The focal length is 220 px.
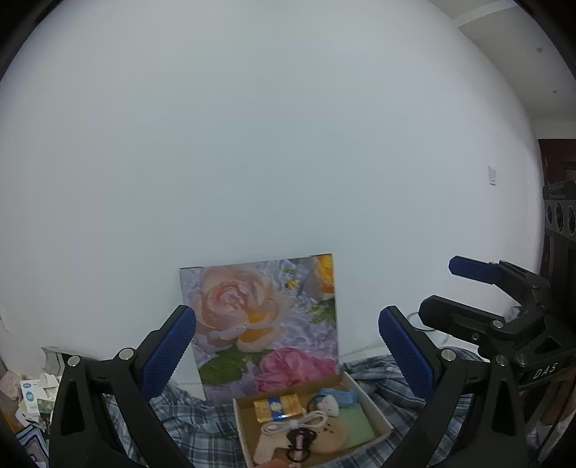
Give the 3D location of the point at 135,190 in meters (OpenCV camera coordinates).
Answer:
(-0.273, -0.092, 0.321)

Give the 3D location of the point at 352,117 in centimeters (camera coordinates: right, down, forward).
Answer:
(14.3, -27.3, 41.7)

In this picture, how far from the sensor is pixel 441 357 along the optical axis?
6.1 cm

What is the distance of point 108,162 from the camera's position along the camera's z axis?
0.291m

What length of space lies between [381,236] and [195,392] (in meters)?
0.561

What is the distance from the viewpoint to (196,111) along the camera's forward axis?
327 millimetres

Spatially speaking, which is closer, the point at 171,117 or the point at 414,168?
the point at 171,117

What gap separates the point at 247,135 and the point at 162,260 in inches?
10.78

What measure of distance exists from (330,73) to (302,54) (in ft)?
0.257

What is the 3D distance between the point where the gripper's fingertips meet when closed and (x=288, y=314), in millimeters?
291

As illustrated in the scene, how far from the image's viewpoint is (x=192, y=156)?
34.2 cm

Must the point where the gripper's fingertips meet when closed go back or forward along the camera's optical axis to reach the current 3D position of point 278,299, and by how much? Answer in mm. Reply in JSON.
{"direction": "forward", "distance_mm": 269}

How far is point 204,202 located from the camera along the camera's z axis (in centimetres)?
36.4

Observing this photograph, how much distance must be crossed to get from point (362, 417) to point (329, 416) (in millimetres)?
67

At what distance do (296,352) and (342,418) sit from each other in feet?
0.553

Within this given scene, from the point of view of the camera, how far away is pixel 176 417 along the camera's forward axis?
283mm

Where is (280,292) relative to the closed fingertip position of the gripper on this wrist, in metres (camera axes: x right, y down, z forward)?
(-0.012, 0.057, 0.270)

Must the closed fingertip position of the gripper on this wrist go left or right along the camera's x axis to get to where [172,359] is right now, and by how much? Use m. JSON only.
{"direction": "left", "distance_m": 0.050}

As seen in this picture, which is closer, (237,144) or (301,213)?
(237,144)

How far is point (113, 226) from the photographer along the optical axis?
0.318m

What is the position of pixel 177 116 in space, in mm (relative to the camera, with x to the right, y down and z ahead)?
(-200, -227, 318)

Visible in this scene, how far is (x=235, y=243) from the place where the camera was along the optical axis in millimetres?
394

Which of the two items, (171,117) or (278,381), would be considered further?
(278,381)

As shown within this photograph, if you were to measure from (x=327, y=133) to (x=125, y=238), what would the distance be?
44.1 centimetres

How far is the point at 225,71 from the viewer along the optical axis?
32.3 centimetres
